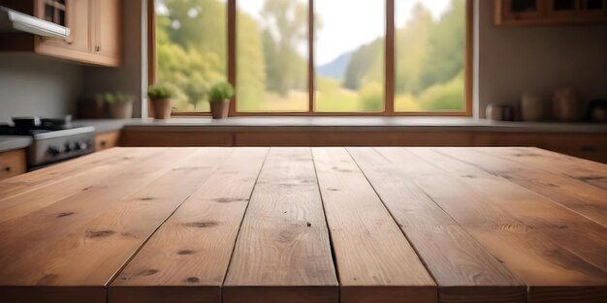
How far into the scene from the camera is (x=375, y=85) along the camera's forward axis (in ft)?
16.5

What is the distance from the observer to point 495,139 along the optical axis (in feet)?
13.5

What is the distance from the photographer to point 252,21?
4992 mm

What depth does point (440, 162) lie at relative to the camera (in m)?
1.99

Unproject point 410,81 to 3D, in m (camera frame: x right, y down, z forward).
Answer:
(0.82, -0.53, 4.99)

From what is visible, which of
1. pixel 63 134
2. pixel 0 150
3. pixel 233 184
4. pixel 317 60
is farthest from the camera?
pixel 317 60

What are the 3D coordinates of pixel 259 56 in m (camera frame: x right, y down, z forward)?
(-0.34, -0.73, 5.02)

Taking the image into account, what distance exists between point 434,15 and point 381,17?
1.32 feet

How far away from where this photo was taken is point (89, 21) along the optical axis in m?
4.17

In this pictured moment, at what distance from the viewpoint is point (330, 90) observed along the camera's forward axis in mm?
5047

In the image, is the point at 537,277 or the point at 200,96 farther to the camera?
the point at 200,96

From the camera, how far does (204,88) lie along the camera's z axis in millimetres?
5004

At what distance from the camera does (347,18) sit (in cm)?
499

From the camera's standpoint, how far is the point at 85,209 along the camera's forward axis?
119cm

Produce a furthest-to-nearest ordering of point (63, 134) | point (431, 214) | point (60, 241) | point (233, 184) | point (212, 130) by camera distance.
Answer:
1. point (212, 130)
2. point (63, 134)
3. point (233, 184)
4. point (431, 214)
5. point (60, 241)

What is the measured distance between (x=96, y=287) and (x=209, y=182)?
82cm

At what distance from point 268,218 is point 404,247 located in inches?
11.6

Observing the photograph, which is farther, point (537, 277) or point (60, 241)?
point (60, 241)

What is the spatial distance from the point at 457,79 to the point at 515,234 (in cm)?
416

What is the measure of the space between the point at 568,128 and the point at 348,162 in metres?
2.48

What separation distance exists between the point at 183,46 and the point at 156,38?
22 cm

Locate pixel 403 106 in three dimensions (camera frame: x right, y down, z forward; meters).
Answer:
(0.77, -0.34, 5.03)
